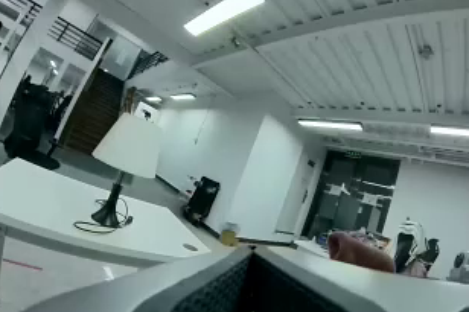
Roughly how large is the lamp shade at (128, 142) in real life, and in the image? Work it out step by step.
True span: about 17.3 cm
Endpoints: (106, 133), (157, 155)
Apparent span = sqrt((157 - 106)^2 + (155 - 133)^2) = 56 px
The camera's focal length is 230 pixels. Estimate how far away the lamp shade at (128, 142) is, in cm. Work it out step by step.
Distance from the camera = focal length * true span / apparent span = 230 * 17.3 / 56 = 71.1 cm
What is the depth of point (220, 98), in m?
5.26
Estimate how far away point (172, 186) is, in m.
5.11
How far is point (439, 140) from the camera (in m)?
3.19
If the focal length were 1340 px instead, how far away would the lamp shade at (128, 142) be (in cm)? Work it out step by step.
Distance from the camera = focal length * true span / apparent span = 1340 * 17.3 / 56 = 414.0 cm
